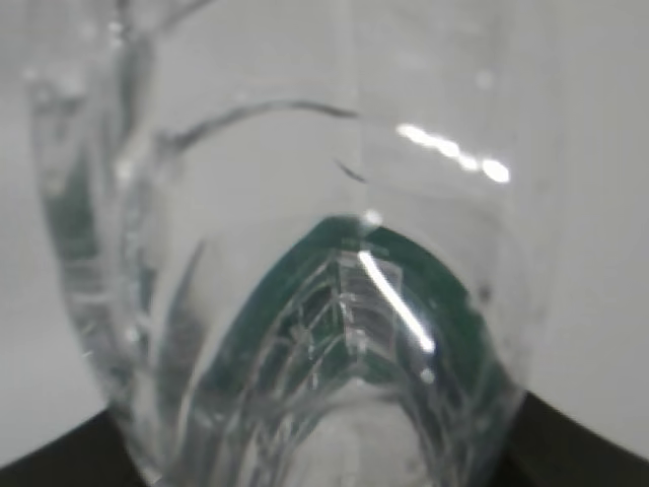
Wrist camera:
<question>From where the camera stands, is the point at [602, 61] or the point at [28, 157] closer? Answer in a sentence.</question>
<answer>The point at [28, 157] is closest.</answer>
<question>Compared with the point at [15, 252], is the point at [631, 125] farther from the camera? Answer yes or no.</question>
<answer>yes</answer>
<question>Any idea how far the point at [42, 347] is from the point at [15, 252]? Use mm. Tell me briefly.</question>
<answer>About 57 mm, straight-line.</answer>
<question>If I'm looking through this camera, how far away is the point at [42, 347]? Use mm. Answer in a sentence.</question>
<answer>It's about 283 mm away.</answer>
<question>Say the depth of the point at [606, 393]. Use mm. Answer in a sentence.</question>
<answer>The camera is 313 mm from the point at [606, 393].</answer>
